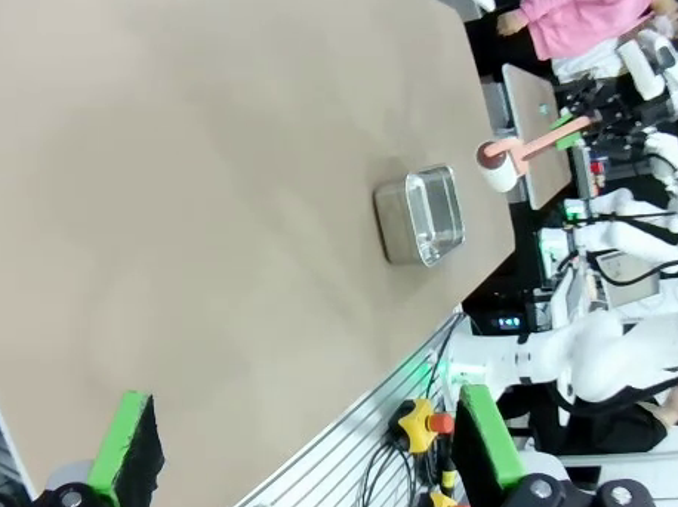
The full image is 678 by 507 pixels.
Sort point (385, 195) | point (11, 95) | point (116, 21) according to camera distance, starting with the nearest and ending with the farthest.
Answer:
point (11, 95), point (116, 21), point (385, 195)

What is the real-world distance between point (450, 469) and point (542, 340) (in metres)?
0.34

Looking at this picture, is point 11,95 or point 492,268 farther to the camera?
point 492,268

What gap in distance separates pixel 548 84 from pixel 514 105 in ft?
3.20

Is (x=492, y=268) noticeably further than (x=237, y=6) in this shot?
Yes

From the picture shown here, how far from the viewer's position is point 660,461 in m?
1.17

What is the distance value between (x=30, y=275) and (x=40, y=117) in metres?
0.11

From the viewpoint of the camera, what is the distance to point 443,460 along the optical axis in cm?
107.4

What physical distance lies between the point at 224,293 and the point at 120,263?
0.11m

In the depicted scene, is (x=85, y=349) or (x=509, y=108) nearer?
(x=85, y=349)

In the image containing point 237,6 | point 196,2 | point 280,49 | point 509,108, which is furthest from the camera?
point 509,108

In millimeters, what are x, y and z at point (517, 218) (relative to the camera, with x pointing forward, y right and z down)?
(2100, 724, -143)

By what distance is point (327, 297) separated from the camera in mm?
594

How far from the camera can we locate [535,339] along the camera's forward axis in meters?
1.12

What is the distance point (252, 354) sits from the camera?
0.48 metres

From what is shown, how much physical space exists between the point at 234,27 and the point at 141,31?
0.418ft

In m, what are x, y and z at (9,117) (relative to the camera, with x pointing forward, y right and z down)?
(0.310, -0.222, -0.093)

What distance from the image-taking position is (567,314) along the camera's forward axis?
2359 millimetres

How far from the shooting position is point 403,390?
1.02m

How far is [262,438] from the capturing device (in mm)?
478

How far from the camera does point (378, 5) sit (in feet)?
2.69

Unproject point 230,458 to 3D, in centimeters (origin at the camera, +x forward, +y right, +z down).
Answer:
(43.9, -9.3, 18.0)

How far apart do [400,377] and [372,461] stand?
186 millimetres
